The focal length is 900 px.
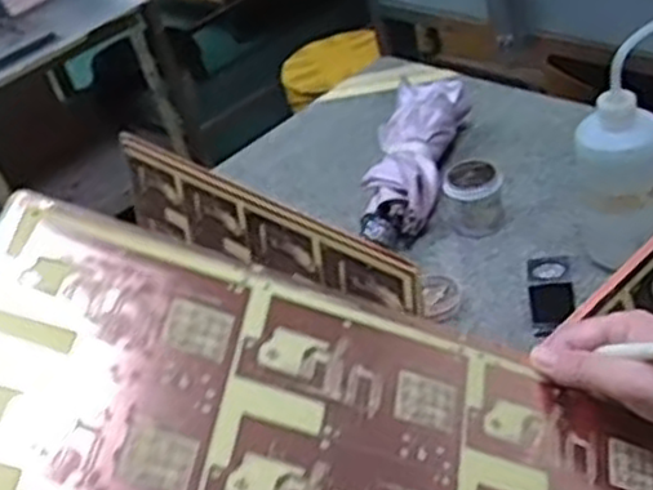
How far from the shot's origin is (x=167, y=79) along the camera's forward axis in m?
1.909

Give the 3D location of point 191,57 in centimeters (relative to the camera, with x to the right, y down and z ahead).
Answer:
(-36.0, -50.1, 241.8)

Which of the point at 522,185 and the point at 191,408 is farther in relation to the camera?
the point at 522,185

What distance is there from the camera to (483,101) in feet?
3.698

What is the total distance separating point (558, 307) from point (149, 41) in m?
1.287

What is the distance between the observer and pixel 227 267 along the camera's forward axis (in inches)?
18.57

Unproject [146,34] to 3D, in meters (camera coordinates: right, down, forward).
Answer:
(-0.362, -0.424, 1.822)

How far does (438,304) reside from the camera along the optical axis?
85.3cm

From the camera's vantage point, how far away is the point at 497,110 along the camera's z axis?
1.117 metres

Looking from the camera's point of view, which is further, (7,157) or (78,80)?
(78,80)

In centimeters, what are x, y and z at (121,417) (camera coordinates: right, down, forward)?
(-9.2, 7.8, 40.9)

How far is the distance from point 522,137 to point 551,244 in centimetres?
20.6

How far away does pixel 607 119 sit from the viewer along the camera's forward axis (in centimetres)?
77.4

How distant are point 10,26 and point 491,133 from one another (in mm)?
1151

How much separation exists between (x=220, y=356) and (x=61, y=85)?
2062 millimetres

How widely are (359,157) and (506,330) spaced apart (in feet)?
1.159

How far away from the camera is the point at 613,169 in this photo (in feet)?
2.539

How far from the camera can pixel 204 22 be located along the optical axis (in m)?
2.842

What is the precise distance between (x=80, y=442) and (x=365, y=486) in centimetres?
13.3

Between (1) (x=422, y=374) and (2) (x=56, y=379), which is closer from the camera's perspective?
(2) (x=56, y=379)

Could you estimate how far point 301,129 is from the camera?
3.985 feet

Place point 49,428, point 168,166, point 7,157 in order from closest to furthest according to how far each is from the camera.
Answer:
point 49,428
point 168,166
point 7,157

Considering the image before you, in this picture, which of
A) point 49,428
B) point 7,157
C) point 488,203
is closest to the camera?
point 49,428
